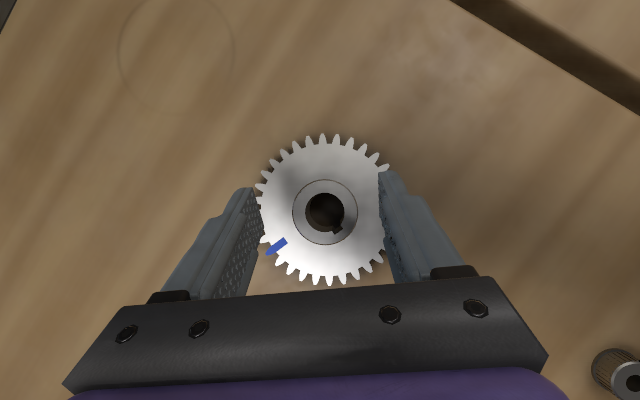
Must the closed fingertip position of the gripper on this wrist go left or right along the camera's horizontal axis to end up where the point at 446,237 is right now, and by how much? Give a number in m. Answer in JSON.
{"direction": "right", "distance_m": 0.044}

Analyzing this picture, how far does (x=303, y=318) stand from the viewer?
6.0 cm

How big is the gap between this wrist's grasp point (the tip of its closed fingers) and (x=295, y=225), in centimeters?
4.9

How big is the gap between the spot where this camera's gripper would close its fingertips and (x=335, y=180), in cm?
5.8

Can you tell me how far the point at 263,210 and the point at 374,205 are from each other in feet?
0.28

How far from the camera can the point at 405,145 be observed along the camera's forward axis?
0.21 metres

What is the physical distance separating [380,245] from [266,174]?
104mm

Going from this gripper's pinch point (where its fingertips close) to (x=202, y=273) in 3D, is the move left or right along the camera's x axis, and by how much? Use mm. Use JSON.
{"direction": "left", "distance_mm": 39}

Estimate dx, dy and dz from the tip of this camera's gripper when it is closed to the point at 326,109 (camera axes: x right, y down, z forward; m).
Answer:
(0.007, -0.074, 0.064)

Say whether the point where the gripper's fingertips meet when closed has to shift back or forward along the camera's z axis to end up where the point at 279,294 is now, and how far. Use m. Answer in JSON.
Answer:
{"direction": "back", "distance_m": 0.086}

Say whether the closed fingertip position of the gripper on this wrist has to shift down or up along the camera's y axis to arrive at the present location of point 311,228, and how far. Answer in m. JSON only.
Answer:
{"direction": "down", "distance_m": 0.020}

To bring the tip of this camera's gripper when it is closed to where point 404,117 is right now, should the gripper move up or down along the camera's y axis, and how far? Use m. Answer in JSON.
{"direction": "up", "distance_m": 0.066}

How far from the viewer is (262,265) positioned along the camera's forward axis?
0.23 metres

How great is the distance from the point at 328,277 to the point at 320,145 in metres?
0.10

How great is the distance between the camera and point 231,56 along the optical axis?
0.727ft

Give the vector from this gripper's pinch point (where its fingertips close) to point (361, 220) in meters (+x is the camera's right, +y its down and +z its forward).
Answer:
(0.033, 0.015, 0.054)

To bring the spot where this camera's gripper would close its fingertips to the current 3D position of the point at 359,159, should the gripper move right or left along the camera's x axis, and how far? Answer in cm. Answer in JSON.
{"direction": "right", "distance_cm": 3.1}

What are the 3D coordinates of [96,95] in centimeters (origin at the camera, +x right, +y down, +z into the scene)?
(-19.3, -9.0, 23.2)

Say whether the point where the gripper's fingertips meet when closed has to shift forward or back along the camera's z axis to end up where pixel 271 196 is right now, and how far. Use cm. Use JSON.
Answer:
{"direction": "forward", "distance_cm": 5.8}

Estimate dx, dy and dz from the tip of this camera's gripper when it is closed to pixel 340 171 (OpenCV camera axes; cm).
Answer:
(1.7, -2.2, 5.3)
